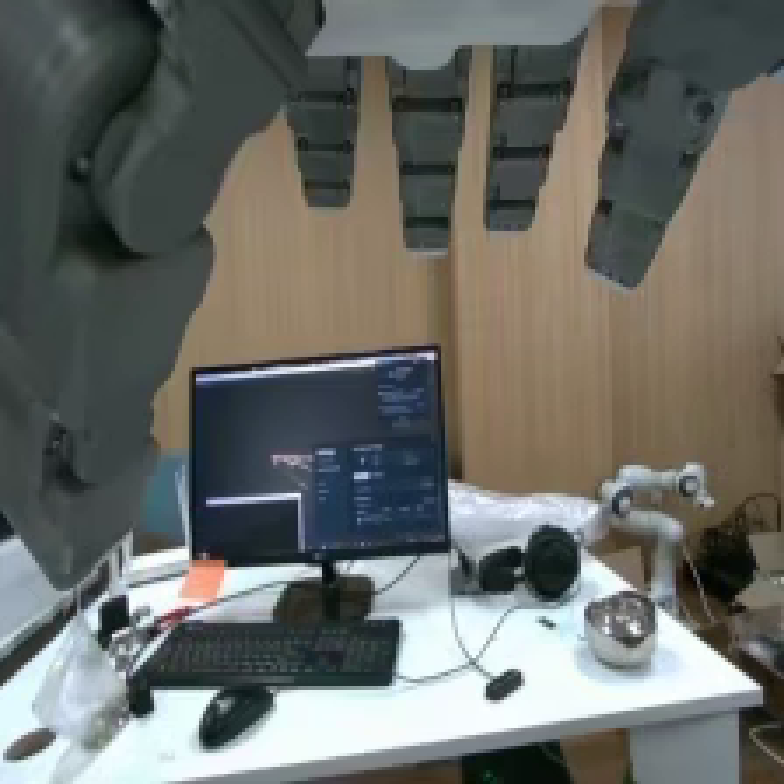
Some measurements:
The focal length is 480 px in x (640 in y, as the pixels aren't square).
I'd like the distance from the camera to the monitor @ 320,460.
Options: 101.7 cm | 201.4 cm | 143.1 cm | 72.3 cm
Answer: 101.7 cm
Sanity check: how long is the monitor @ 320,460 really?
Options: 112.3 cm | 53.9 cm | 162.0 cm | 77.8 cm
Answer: 53.9 cm
